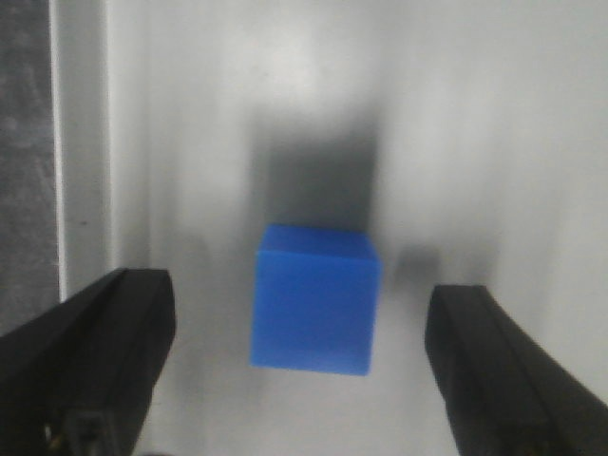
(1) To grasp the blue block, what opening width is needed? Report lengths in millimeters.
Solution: 34 millimeters
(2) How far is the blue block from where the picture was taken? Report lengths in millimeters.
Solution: 133 millimeters
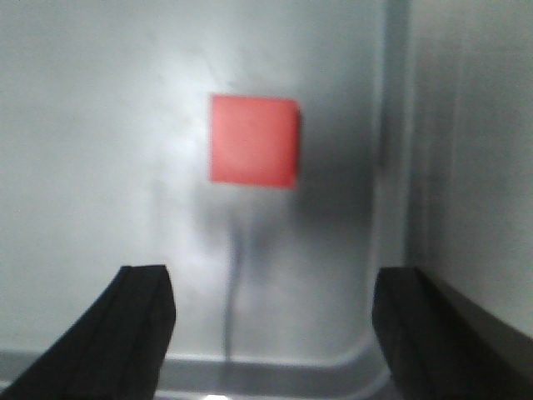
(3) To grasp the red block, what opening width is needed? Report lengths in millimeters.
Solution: 35 millimeters
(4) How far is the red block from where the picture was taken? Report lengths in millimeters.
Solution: 169 millimeters
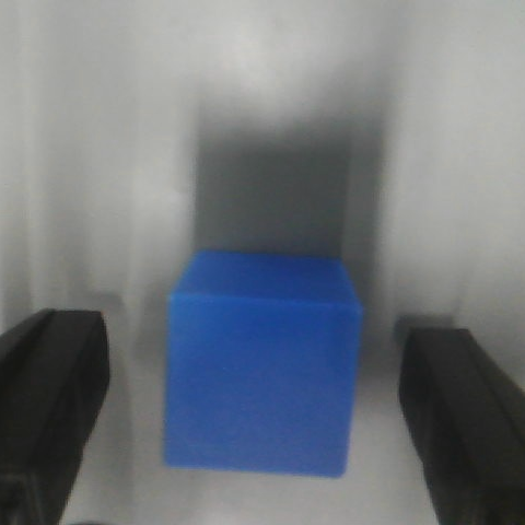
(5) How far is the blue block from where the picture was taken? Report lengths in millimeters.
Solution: 102 millimeters
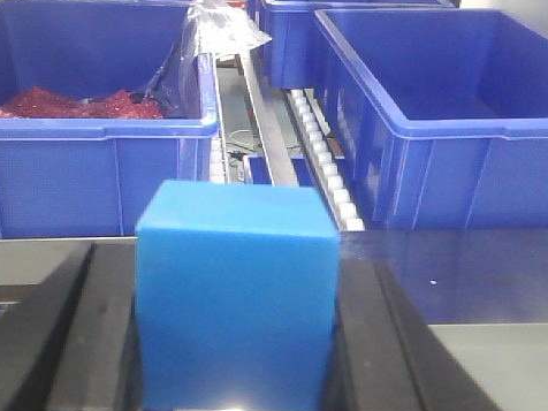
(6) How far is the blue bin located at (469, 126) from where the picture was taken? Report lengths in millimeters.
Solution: 608 millimeters
